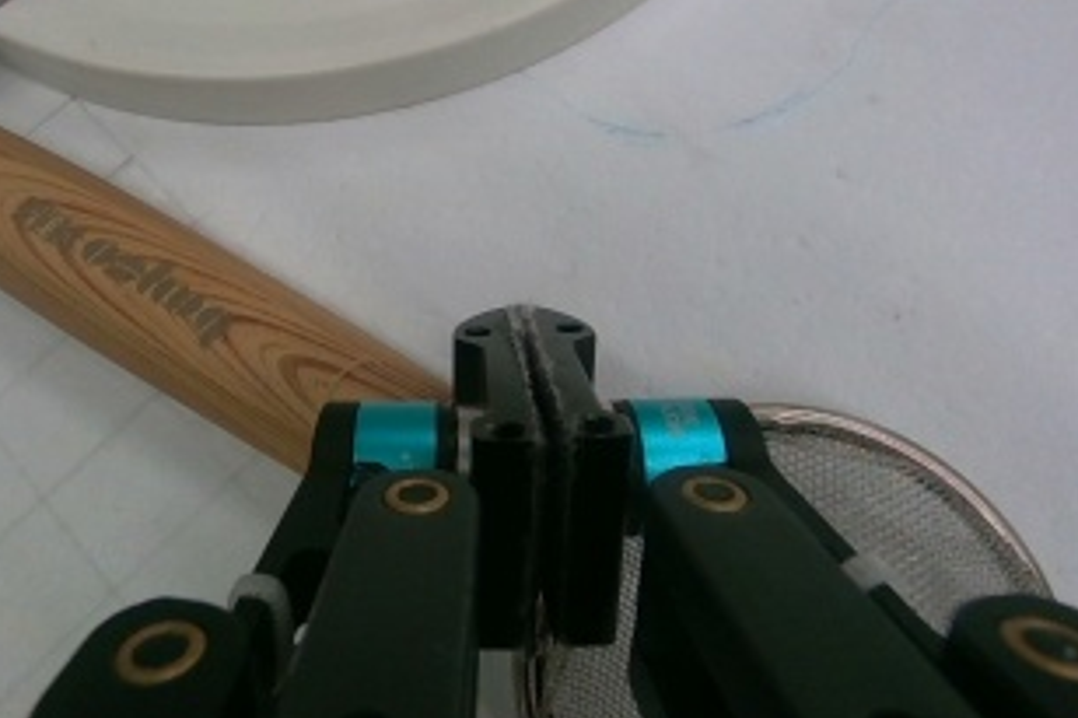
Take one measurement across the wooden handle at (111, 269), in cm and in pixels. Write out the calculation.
True span ≈ 2.3 cm
Edge pixels: (75, 333), (149, 206)
Apparent span = √((149 − 75)² + (333 − 206)²) = 147 px
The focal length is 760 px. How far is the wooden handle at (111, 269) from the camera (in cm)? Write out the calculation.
Depth = focal length × true span / apparent span = 760 × 2.3 / 147 = 11.9 cm
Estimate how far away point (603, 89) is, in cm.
13.5
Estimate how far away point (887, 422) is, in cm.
11.2
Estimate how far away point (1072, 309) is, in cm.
11.5
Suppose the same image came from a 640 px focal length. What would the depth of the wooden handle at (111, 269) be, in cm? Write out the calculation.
Depth = focal length × true span / apparent span = 640 × 2.3 / 147 = 10.0 cm
